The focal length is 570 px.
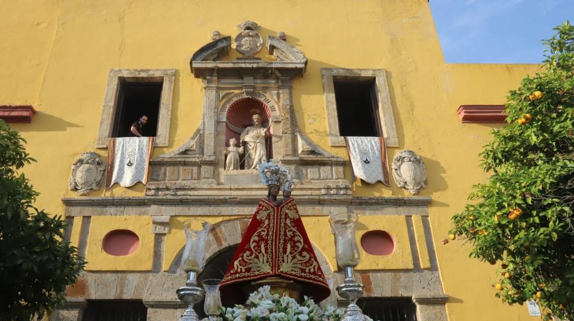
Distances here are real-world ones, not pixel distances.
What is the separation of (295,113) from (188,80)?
1.90 m

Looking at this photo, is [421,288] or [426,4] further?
[426,4]

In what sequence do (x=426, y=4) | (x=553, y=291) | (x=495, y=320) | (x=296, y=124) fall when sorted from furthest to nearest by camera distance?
(x=426, y=4)
(x=296, y=124)
(x=495, y=320)
(x=553, y=291)

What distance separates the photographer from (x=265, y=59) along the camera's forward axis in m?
9.92

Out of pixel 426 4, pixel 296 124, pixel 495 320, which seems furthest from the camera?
pixel 426 4

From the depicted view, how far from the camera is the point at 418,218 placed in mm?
8367

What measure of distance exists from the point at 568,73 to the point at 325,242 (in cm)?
368

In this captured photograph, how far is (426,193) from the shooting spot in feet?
28.2

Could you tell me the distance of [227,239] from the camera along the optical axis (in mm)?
7906

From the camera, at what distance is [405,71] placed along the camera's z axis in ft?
32.7

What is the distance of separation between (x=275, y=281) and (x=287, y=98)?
4983 mm

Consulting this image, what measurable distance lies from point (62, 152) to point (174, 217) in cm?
214

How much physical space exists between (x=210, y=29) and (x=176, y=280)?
15.5 feet

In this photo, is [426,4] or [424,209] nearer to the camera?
[424,209]

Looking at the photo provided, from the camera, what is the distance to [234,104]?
30.6 ft

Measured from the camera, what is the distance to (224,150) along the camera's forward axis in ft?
28.6

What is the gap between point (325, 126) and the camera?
916 cm

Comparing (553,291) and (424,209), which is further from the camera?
(424,209)

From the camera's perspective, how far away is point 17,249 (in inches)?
209

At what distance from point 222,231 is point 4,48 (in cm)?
552

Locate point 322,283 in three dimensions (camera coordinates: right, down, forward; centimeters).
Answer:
(30, 103, 489)

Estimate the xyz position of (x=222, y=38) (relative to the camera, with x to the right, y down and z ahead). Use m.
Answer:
(-1.10, -2.08, 9.74)

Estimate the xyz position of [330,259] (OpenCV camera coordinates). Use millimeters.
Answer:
(594, 1352, 7889)
